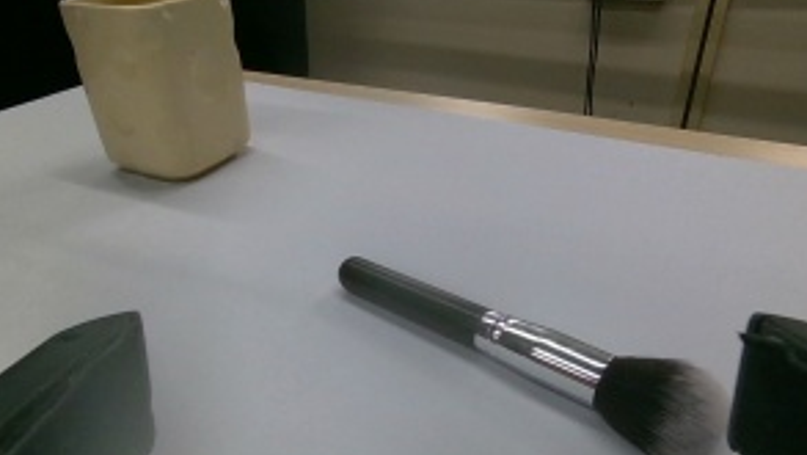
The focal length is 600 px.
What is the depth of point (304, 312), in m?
0.269
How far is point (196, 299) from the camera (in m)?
0.283
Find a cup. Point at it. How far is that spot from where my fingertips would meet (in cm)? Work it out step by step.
Where the fingertips would meet: pixel (432, 326), depth ~ 11.2 cm
Cup: pixel (161, 78), depth ~ 35.2 cm
Forward = object depth - fingertip depth = 35.2 - 11.2 = 24.0 cm
Right of the fingertips ~ -14.1 cm
Down from the fingertips ~ -13.2 cm
Distance = sqrt(forward**2 + right**2 + down**2) = sqrt(24.0**2 + (-14.1)**2 + (-13.2)**2) = 30.8 cm
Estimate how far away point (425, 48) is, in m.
1.594
